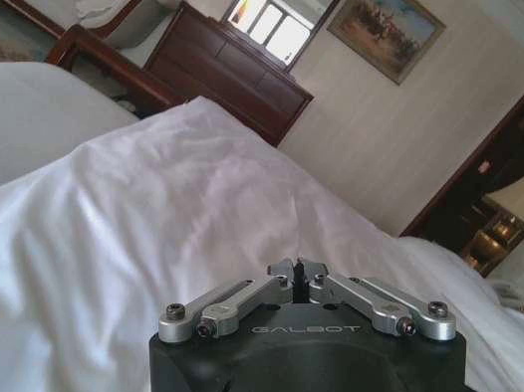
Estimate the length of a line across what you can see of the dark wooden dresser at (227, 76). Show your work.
Actual size ≈ 113.2 cm
Opposite edges: (163, 37), (296, 118)
Size in the image = √((296 − 163)² + (118 − 37)²) = 156 px
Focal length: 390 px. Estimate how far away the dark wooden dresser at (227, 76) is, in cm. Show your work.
Depth = focal length × actual size / size in the image = 390 × 113.2 / 156 = 283.0 cm
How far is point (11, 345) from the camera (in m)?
0.271
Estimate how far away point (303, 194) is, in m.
1.178
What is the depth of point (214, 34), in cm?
280.9
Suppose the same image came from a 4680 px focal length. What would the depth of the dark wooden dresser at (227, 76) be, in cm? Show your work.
Depth = focal length × actual size / size in the image = 4680 × 113.2 / 156 = 3396.0 cm
